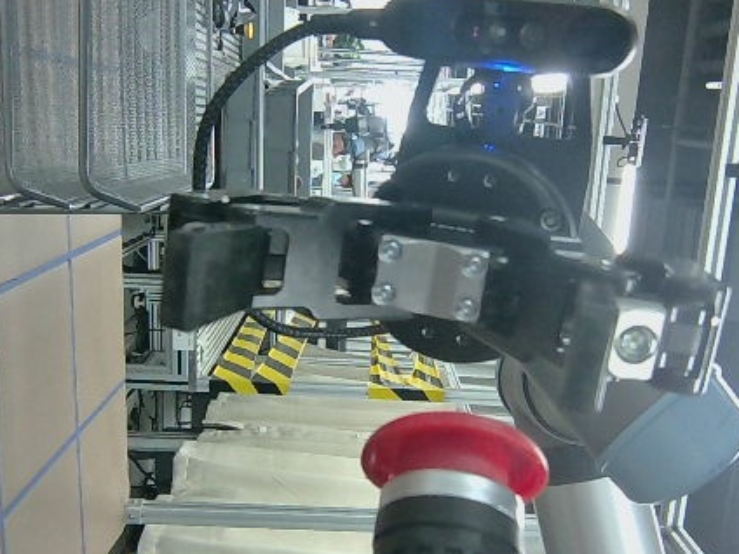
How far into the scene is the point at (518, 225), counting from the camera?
The depth is 24.7 cm.
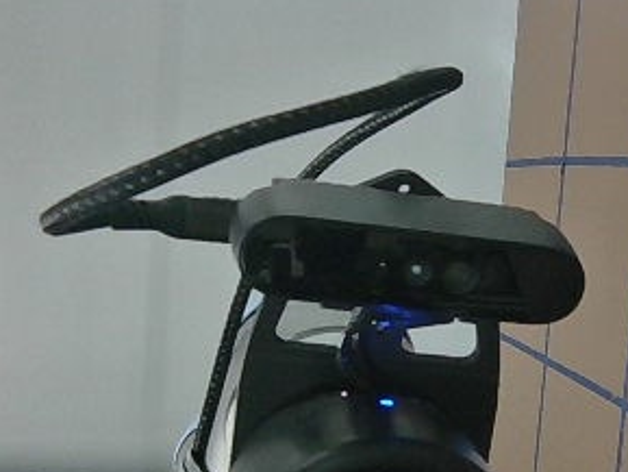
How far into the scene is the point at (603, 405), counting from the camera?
The depth is 100.3 cm.
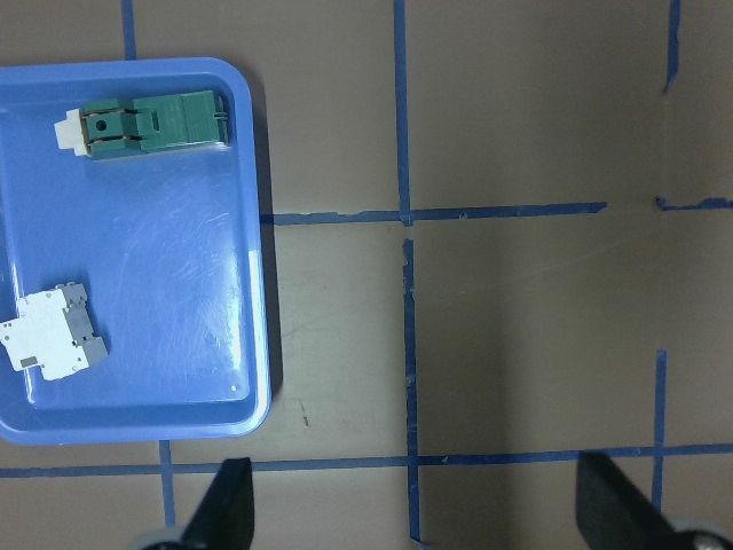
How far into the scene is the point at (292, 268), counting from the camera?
The depth is 48.9 cm.
